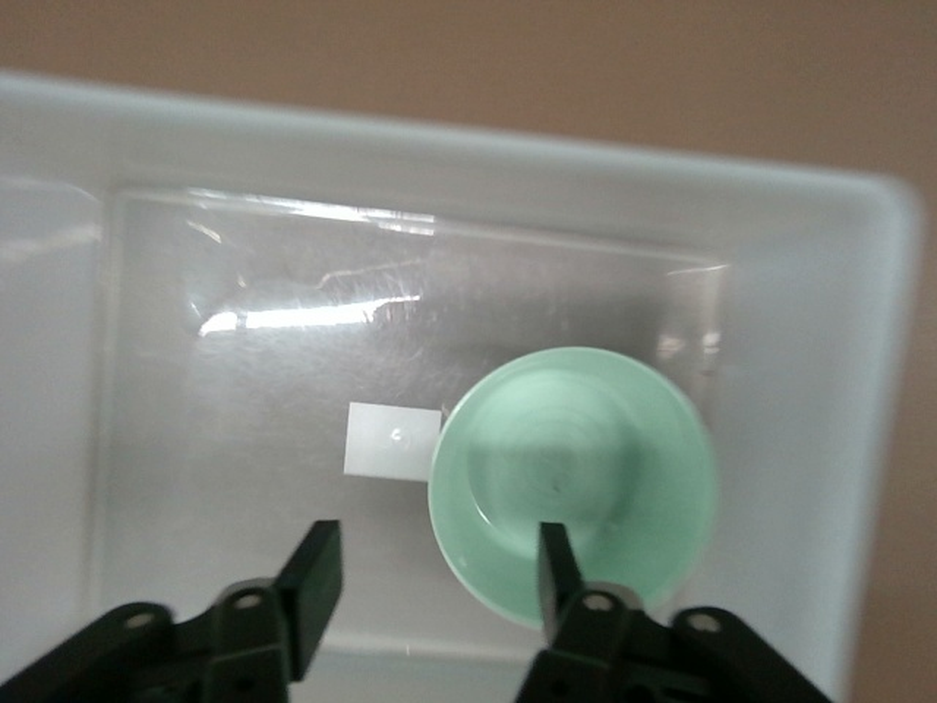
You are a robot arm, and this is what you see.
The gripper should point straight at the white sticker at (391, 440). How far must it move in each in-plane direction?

left by 1.2 inches, up by 0.5 inches

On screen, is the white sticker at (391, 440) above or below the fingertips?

above

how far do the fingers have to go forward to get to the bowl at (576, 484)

4.6 inches

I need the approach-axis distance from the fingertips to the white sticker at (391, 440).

4.5 inches

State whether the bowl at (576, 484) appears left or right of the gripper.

right

